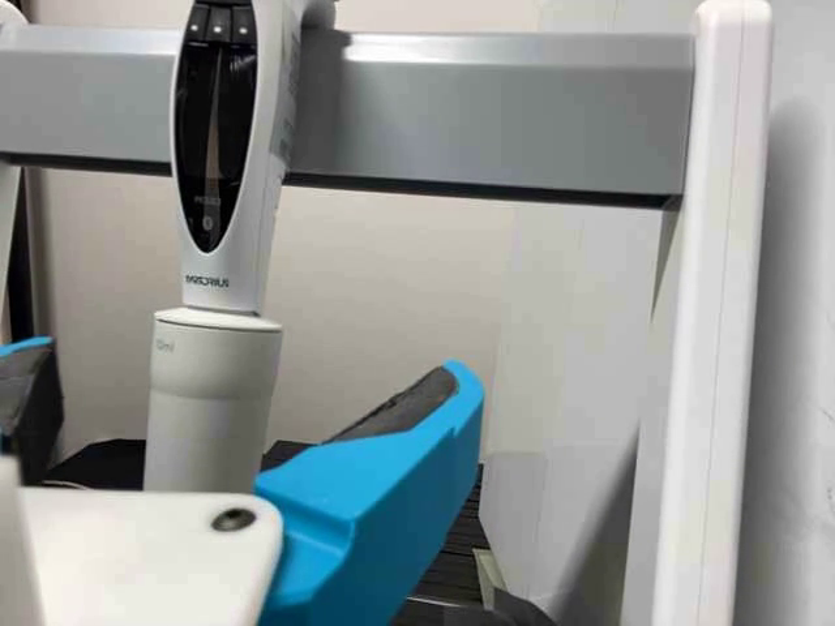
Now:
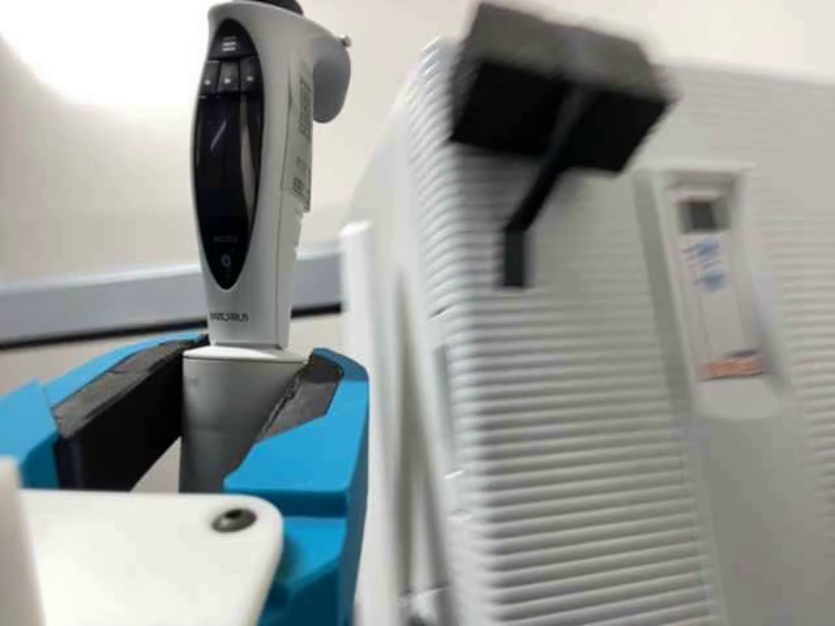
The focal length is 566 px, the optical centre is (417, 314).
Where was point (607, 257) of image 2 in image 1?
out of view
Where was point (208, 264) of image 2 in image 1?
moved
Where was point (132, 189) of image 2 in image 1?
out of view
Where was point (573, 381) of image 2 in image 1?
out of view
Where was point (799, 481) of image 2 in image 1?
out of view
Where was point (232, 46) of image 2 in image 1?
moved
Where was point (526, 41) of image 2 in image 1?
out of view
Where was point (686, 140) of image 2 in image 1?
out of view
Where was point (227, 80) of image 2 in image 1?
moved
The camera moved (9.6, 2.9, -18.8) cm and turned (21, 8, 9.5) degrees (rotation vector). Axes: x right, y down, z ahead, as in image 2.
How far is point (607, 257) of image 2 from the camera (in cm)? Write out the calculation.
Same point in image 1: out of view, so can't triangulate
Estimated depth ≈ 33.8 cm
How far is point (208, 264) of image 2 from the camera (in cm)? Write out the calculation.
Same point in image 1: it moved, so can't triangulate
Estimated depth ≈ 12.4 cm
